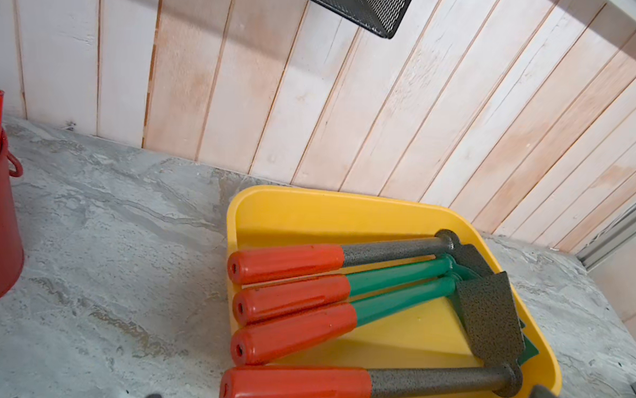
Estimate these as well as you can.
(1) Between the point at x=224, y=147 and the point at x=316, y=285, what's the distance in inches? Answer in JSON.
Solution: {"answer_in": 10.3}
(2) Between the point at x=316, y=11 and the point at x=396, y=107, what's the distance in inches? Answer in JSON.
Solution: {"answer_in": 6.2}
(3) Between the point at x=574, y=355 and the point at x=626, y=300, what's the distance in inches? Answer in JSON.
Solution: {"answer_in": 11.6}
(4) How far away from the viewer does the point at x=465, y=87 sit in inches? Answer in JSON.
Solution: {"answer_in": 18.7}
